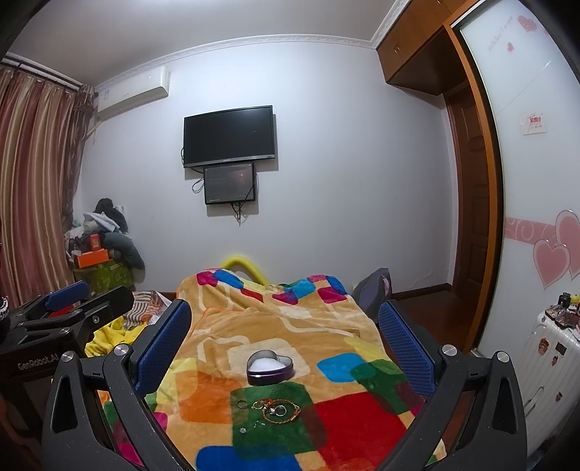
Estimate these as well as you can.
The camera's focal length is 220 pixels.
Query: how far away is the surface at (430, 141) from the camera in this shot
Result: The surface at (430, 141) is at a depth of 5.4 ft.
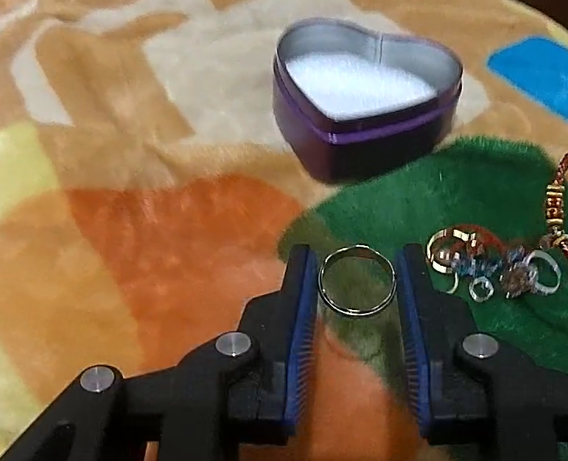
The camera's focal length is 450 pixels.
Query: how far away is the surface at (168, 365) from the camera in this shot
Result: The surface at (168, 365) is at a depth of 0.4 ft.
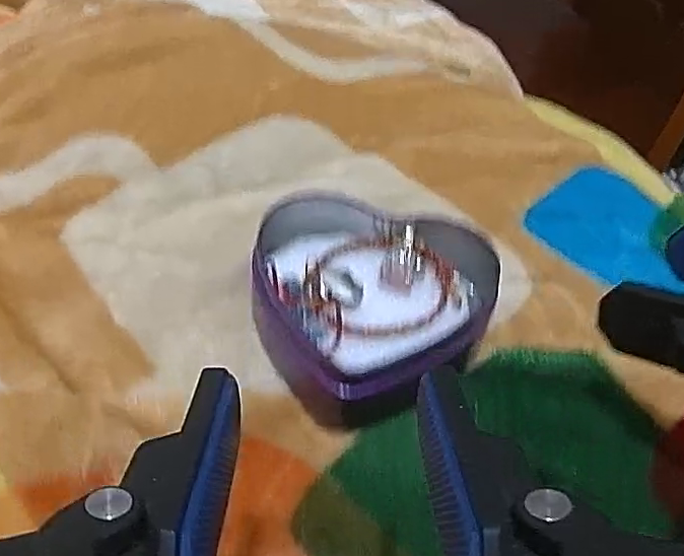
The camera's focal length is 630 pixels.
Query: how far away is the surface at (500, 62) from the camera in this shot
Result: The surface at (500, 62) is at a depth of 2.0 ft.
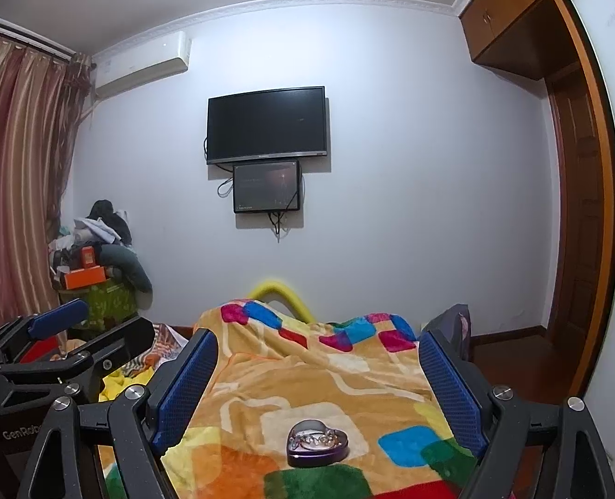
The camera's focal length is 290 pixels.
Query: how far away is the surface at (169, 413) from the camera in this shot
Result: The surface at (169, 413) is at a depth of 0.3 ft.
